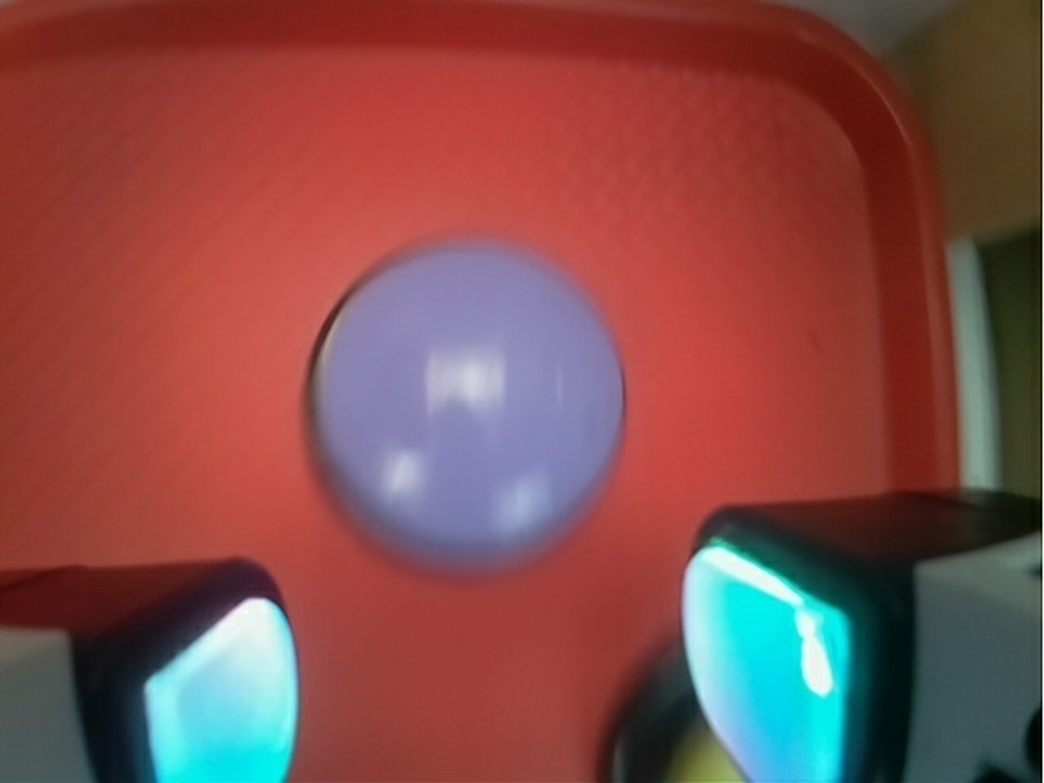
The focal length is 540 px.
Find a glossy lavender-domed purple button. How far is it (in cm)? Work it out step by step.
Position in the image: (468, 382)
Endpoints: (467, 245), (467, 563)
Size in the image = 563 - 245 = 318 px
Physical size ≈ 7.7 cm
Distance from the camera = focal length · physical size / size in the image = 540 · 7.7 / 318 = 13.1 cm
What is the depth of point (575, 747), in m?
0.151
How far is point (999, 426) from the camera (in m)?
0.188
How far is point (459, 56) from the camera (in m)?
0.152
